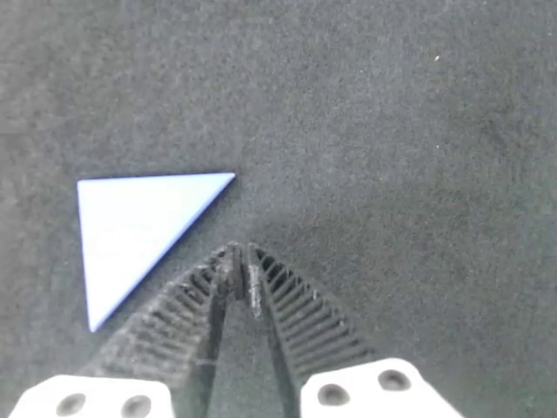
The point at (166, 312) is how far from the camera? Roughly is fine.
4 inches.
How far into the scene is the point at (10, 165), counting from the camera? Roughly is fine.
5 inches.
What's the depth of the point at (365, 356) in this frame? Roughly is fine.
3 inches.
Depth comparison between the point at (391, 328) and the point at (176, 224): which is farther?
The point at (391, 328).
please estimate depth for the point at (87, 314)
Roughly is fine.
5 inches.
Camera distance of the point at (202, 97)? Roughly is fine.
5 inches.
